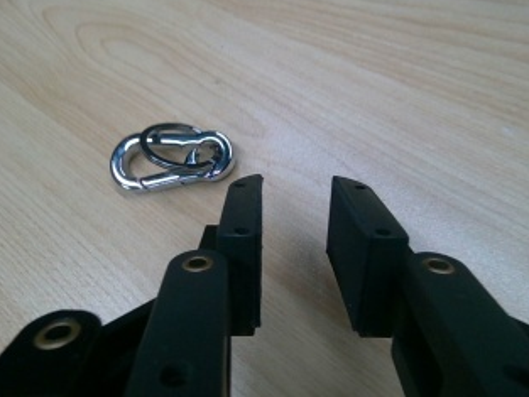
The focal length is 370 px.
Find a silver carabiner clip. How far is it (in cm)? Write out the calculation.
Pixel: (181, 135)
Opposite edges: (110, 165), (230, 145)
Apparent size = √((230 − 110)² + (165 − 145)²) = 122 px
Actual size ≈ 4.7 cm
Distance from the camera = focal length × actual size / apparent size = 370 × 4.7 / 122 = 14.3 cm
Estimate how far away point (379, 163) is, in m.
0.131
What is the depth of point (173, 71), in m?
0.165
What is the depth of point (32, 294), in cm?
12.8
